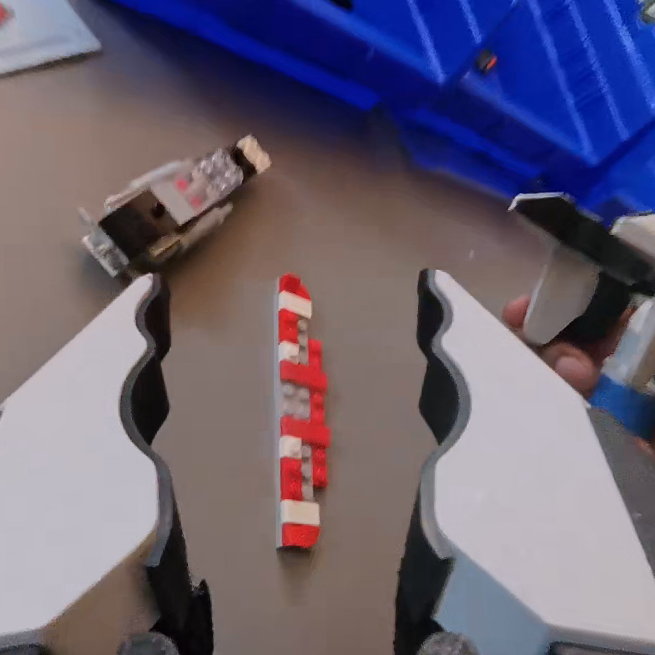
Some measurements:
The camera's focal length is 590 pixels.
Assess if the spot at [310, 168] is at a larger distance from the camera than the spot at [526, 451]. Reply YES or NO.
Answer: YES
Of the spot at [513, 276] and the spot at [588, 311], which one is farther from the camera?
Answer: The spot at [513, 276]
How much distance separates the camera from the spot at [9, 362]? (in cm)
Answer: Roughly 17.0 cm
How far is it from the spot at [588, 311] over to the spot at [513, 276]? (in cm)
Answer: Roughly 15.8 cm
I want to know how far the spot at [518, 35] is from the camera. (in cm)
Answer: Roughly 54.5 cm
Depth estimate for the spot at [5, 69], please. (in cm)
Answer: Roughly 20.6 cm
